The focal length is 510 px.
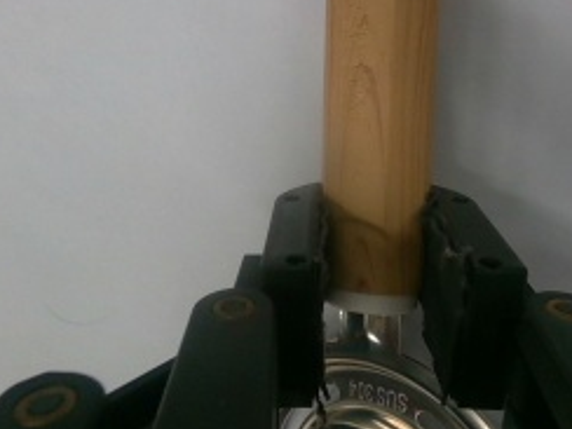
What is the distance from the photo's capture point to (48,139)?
0.14 meters

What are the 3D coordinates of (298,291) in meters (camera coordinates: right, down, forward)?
(0.002, 0.011, 0.076)

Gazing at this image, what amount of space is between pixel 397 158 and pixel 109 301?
0.09 metres

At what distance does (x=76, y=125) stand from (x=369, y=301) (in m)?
0.09

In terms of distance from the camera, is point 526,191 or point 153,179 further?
point 153,179

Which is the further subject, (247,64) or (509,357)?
(247,64)

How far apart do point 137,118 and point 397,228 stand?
0.08 m

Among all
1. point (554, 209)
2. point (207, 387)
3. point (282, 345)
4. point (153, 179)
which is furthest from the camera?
point (153, 179)

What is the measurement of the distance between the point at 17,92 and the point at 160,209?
52 millimetres

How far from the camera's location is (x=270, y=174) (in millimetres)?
127

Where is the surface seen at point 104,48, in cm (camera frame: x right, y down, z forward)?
(-4.7, -4.4, 13.6)

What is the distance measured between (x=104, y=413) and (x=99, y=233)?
0.09 meters

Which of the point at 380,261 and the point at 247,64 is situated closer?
the point at 380,261

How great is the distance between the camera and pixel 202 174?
0.429ft

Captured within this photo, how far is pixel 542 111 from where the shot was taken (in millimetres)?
111

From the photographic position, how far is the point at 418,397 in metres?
0.09

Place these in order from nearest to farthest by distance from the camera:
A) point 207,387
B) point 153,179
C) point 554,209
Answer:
point 207,387, point 554,209, point 153,179

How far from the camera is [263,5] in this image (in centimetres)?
12.5

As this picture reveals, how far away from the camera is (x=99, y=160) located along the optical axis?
138mm

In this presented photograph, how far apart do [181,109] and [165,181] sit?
0.063 ft

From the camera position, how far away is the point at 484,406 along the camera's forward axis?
0.256 ft

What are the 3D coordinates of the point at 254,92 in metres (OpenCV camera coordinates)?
(-0.008, -0.030, 0.127)

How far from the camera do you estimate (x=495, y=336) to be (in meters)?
0.07
